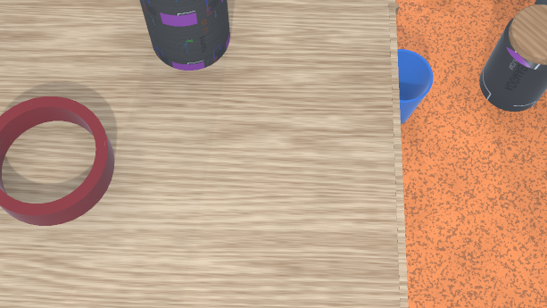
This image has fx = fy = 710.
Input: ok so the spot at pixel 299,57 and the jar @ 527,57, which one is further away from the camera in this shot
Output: jar @ 527,57
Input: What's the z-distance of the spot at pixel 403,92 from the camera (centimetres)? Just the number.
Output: 90.4
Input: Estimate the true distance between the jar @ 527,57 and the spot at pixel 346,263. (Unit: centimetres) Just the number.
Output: 41.7
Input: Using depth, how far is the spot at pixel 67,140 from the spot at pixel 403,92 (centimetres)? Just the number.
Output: 49.0
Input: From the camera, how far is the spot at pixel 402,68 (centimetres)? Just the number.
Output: 86.9
